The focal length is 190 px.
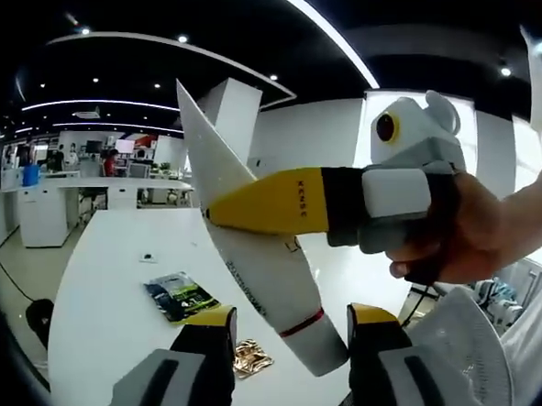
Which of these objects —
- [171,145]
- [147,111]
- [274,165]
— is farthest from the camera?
[171,145]

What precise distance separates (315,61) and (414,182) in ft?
10.029

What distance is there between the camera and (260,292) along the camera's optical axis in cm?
7.7

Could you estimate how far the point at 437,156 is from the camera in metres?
0.086

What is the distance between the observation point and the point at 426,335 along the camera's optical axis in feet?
0.575

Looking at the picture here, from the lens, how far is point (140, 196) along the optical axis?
12.276ft

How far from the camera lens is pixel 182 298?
324 millimetres

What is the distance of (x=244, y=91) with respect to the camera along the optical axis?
2.768m

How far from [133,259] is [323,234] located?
3.007ft

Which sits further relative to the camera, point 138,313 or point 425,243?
point 138,313

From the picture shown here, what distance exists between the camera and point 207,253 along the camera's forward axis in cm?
56.7

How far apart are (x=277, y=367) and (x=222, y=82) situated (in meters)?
3.421

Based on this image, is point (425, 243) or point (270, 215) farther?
point (425, 243)

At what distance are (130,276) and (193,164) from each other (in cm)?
43.1

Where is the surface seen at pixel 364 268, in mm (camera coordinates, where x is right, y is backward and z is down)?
(345, -630, 239)

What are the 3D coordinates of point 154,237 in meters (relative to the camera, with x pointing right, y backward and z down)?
(-0.419, -0.595, 0.114)

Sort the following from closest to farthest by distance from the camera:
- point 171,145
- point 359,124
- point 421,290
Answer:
point 421,290 < point 359,124 < point 171,145

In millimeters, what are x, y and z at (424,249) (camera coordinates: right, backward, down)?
(108, -102, 31)

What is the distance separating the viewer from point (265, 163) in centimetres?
373.4

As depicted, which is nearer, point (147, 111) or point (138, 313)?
point (138, 313)

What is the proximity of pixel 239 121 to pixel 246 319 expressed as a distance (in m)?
3.007

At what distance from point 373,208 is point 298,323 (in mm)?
59

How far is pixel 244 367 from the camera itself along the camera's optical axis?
0.196 m
